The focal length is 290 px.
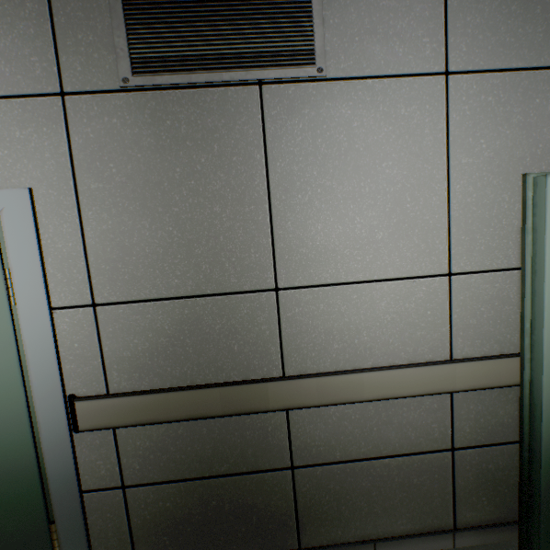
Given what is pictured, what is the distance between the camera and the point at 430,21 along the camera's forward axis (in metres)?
1.37

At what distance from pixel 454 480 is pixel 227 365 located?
1.47m

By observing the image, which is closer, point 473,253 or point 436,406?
point 473,253

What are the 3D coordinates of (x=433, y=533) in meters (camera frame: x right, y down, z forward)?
(0.92, 1.50, 1.72)

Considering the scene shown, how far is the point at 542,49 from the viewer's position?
1.40 meters

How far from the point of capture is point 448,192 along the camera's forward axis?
1482 mm

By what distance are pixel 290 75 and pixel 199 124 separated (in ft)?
1.61

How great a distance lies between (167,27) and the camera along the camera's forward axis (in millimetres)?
1331

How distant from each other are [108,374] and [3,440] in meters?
0.63

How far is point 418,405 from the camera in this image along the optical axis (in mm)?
1629

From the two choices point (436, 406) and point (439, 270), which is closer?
point (439, 270)

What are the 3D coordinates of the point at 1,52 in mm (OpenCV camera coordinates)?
(-1239, -1008, 1337)

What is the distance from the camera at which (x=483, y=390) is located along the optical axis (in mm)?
1631

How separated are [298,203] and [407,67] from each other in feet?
2.78

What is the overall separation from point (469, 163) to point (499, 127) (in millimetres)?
231

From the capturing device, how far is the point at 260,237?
148cm

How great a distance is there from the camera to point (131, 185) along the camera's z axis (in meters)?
1.43

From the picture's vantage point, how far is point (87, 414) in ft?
4.99

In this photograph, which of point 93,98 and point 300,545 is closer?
point 93,98

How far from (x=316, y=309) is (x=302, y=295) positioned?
0.35 feet

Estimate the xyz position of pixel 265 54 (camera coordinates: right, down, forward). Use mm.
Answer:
(-45, -1037, 1359)
